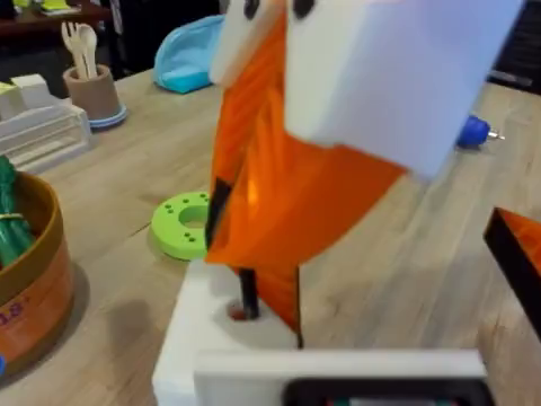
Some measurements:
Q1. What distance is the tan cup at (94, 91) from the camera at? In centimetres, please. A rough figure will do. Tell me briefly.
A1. It's about 55 cm away.

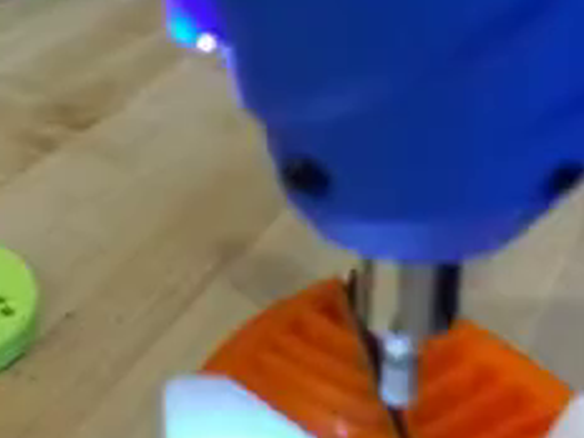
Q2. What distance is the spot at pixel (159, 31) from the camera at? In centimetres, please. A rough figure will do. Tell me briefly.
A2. It's about 70 cm away.

